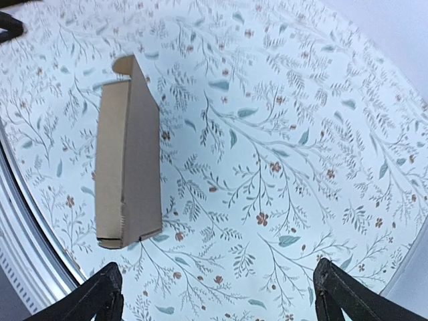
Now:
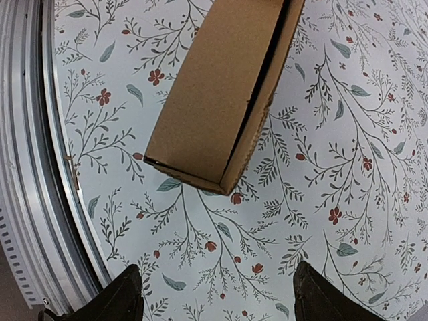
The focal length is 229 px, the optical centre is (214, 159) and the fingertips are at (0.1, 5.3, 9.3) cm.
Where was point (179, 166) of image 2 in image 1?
[114, 237]
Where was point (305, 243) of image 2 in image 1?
[247, 248]
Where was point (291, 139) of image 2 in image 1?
[200, 180]
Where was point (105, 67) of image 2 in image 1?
[62, 180]
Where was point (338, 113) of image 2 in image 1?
[232, 141]
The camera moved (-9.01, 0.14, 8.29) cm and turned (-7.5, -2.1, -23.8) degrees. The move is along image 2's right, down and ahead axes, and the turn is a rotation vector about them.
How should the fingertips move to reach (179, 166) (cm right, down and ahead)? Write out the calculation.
In image 1: (114, 237)
Lens distortion: too large to triangulate
Estimated depth ≈ 13.2 cm
Right of the camera = (x − centre x) × depth ÷ focal length = (179 − 214) × 13.2 ÷ 229 = -2.0 cm
Down from the camera = (y − centre y) × depth ÷ focal length = (166 − 159) × 13.2 ÷ 229 = 0.4 cm
Offset = (right, down, depth) − fingertips = (-2.0, 0.4, 13.2) − (0.1, 5.3, 9.3) = (-2.1, -4.9, 3.9) cm
Is that point where the fingertips would close? no
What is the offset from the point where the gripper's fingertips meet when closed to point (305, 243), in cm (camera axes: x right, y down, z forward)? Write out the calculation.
In image 1: (247, 248)
Lens distortion: too large to triangulate
Estimated depth ≈ 22.5 cm
Right of the camera ≈ 10.0 cm
Down from the camera ≈ 9.2 cm
Offset = (right, down, depth) − fingertips = (10.0, 9.2, 22.5) − (0.1, 5.3, 9.3) = (9.9, 3.9, 13.2) cm
Is that point where the fingertips would close? no
